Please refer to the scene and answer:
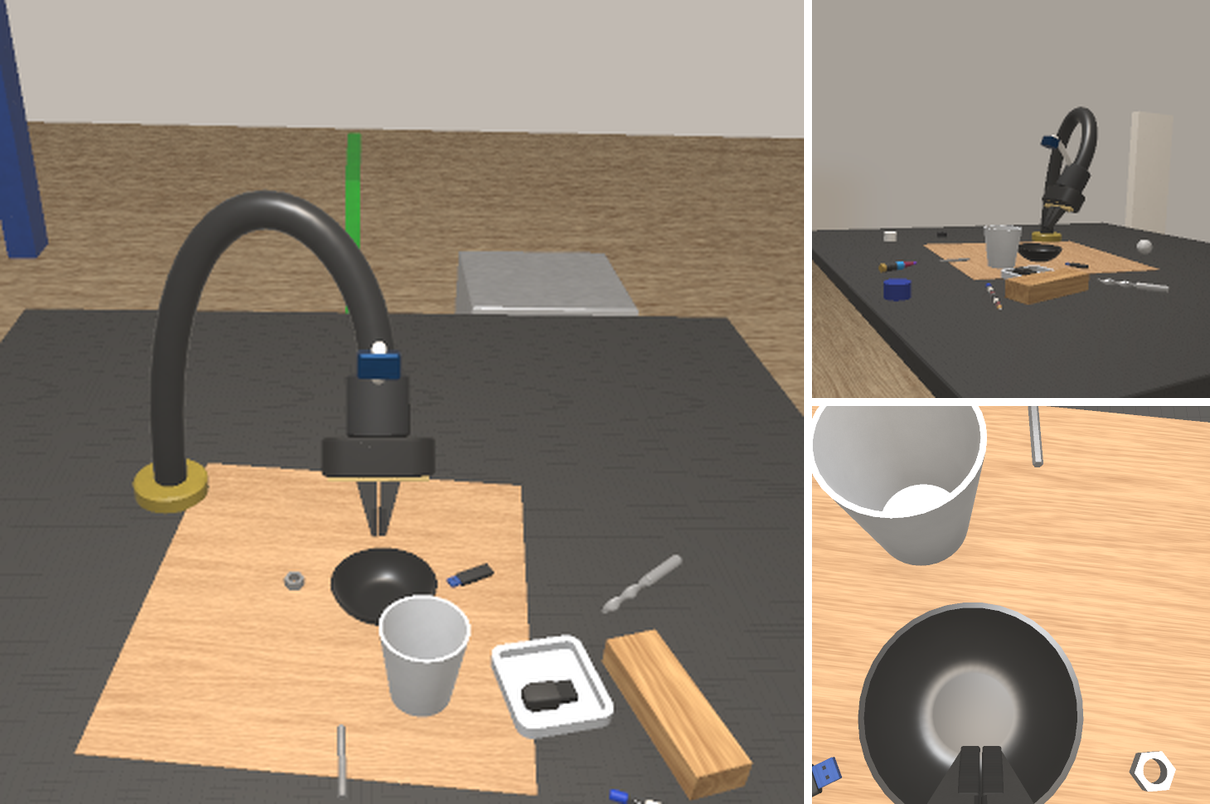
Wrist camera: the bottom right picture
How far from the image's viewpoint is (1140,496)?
30.5cm

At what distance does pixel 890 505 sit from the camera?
11.45 inches

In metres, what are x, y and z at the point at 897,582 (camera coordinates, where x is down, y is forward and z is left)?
(-0.014, 0.280, 0.070)

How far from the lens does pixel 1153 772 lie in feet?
0.831

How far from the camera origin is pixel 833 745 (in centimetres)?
25.0

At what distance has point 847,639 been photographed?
0.268 metres

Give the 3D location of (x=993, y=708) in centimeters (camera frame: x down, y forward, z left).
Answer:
(5.8, 25.6, 1.0)

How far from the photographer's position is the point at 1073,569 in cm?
28.7

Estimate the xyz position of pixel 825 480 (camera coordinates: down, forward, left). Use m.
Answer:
(-0.057, 0.208, 0.085)

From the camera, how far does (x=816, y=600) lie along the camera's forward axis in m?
0.274

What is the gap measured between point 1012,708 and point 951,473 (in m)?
0.144

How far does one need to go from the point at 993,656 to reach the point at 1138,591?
98mm

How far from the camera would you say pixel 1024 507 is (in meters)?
0.299

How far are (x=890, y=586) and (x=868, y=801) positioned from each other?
12.2 centimetres

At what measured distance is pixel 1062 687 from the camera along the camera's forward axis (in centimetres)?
24.3
